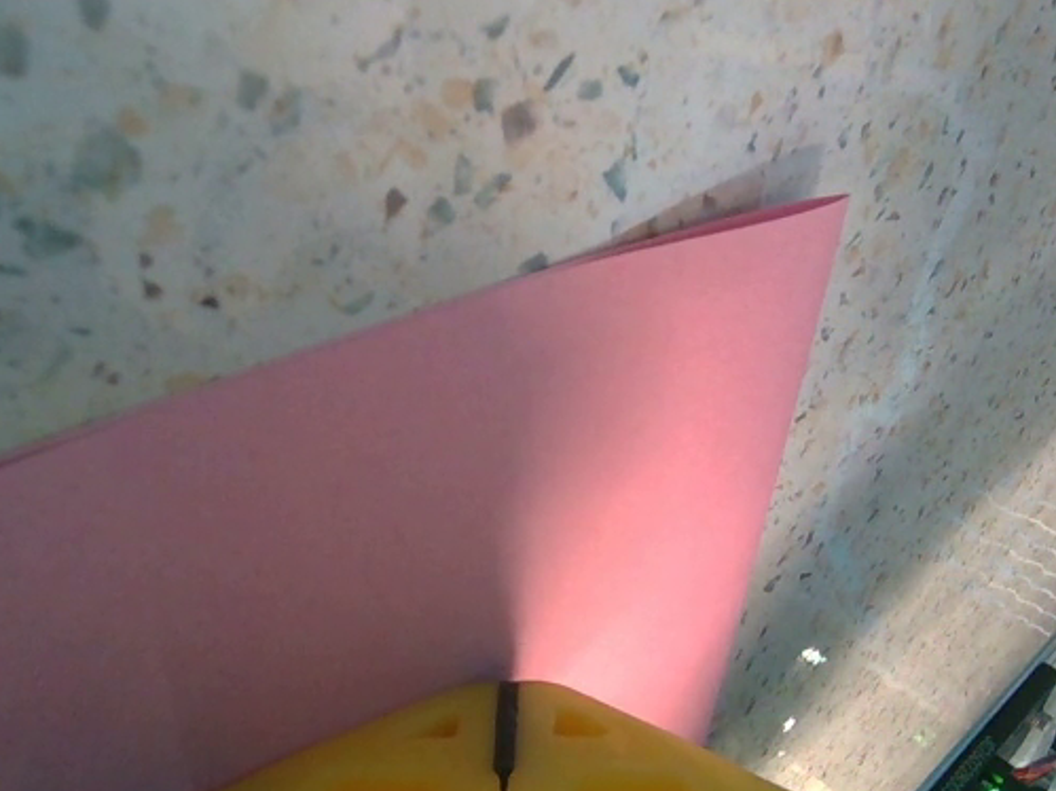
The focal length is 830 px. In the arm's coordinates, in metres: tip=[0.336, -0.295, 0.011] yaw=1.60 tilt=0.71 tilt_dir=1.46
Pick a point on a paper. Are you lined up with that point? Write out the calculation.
Paper: at (515, 479)
Spot straight below the gripper: (493, 716)
Gap right in the picture ≈ 0.002 m
Gap up in the picture ≈ 0.033 m
Picture right, in the arm's axes = (cos(yaw), sin(yaw)) = (cos(1.60), sin(1.60)) = (-0.029, 1.000)
Picture up, in the arm's axes = (-sin(yaw), cos(yaw)) = (-1.000, -0.029)
Move = gap right × picture right + gap up × picture up = 0.002 × (-0.029, 1.000) + 0.033 × (-1.000, -0.029) = (-0.033, 0.001) m
Target = tip + move = (0.336, -0.295) + (-0.033, 0.001) = (0.303, -0.294) m
Length of the move = √((-0.033)² + 0.001²) = 0.033 m
Lined up (within 0.02 m)? 0.033 ≥ 0.02, so no
